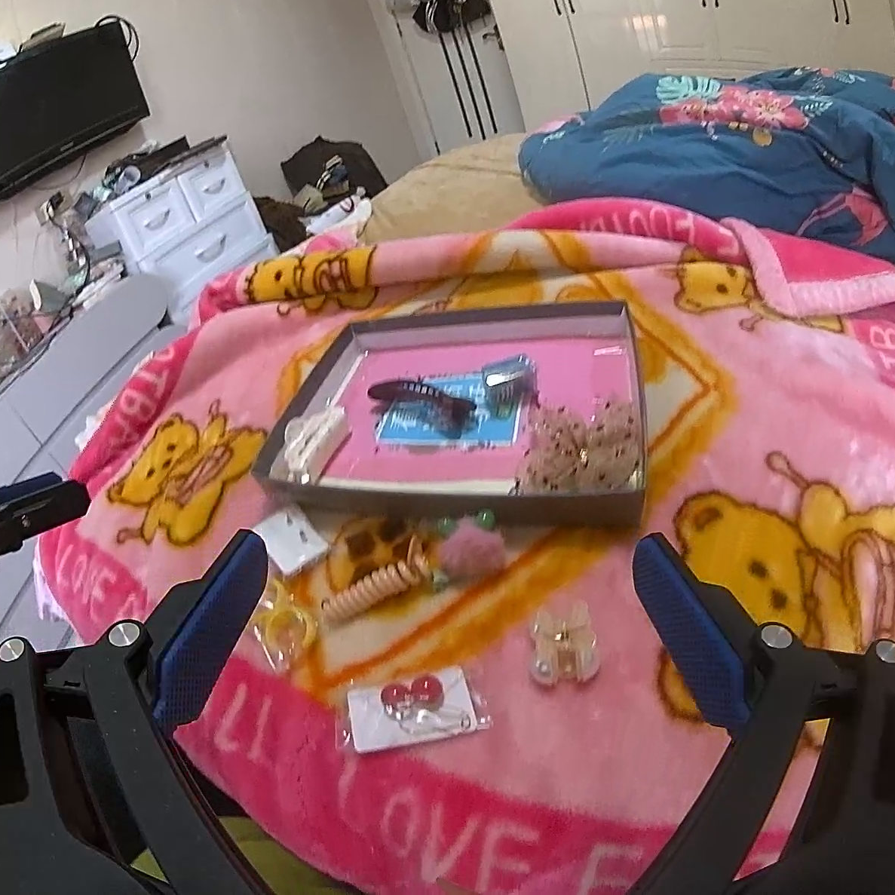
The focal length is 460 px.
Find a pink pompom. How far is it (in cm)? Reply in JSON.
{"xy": [471, 554], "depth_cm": 26.9}
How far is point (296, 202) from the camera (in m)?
1.98
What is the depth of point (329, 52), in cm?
215.9
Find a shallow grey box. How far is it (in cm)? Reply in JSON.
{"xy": [455, 500], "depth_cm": 30.0}
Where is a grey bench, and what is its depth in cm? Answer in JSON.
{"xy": [70, 368], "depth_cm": 94.5}
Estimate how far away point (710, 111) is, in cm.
45.1
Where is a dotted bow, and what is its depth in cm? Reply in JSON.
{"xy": [583, 447], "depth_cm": 31.6}
